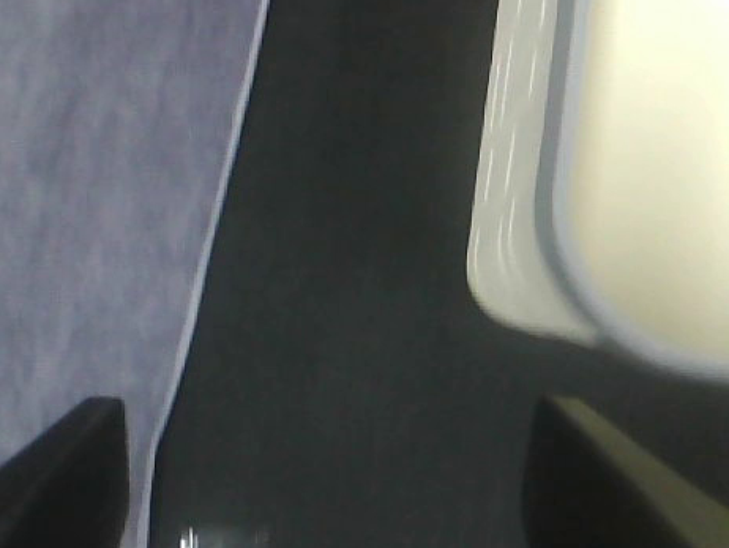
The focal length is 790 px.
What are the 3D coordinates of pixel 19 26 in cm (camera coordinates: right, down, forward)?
(-20.2, -14.5, 45.3)

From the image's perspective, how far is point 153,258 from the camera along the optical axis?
441mm

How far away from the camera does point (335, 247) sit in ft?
1.471

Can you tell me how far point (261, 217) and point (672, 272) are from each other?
0.237 meters

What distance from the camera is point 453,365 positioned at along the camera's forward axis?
1.457ft

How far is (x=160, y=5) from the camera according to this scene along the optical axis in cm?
46.0

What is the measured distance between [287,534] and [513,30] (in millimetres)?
312

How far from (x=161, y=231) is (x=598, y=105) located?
10.47 inches

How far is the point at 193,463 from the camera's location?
0.429 meters

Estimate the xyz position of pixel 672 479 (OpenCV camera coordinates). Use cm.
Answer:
(3.6, 2.4, 9.5)

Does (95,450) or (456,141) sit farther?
(456,141)

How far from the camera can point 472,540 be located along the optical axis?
0.433 metres

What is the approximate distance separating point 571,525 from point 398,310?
341mm

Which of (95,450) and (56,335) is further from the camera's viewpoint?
(56,335)

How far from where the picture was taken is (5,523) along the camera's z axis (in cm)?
8.0

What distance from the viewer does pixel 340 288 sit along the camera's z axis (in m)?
0.446

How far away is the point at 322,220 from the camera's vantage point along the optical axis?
450 mm

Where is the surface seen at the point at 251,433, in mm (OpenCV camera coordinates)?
(-62, 87, 433)

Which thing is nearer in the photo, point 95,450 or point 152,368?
point 95,450

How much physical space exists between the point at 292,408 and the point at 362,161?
5.73 inches

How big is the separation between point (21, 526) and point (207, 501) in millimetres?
363
